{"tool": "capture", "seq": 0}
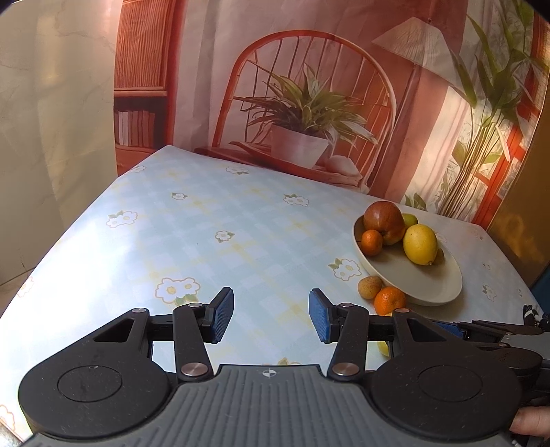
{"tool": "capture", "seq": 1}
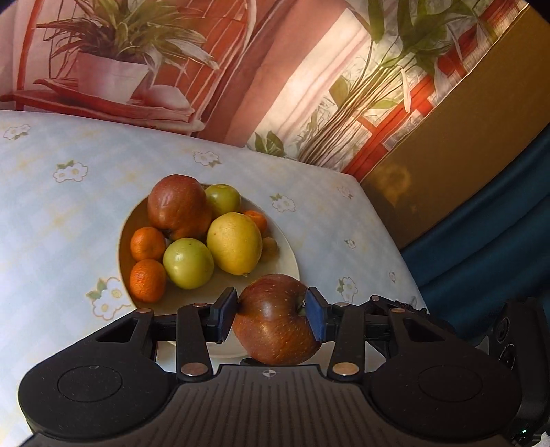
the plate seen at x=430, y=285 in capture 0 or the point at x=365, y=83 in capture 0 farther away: the point at x=365, y=83 in capture 0
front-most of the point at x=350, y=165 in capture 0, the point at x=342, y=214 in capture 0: the point at x=342, y=214 in capture 0
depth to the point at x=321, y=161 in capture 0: 605 millimetres
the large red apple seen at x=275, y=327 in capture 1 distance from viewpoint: 136 millimetres
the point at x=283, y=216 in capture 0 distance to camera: 389 millimetres
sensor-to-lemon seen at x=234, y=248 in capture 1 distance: 234 millimetres
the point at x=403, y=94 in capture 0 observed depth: 479 millimetres
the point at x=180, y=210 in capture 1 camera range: 221 millimetres
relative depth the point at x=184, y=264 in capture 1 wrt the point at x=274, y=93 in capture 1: -256 millimetres
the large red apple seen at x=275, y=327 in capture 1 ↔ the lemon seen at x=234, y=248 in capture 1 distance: 111 millimetres
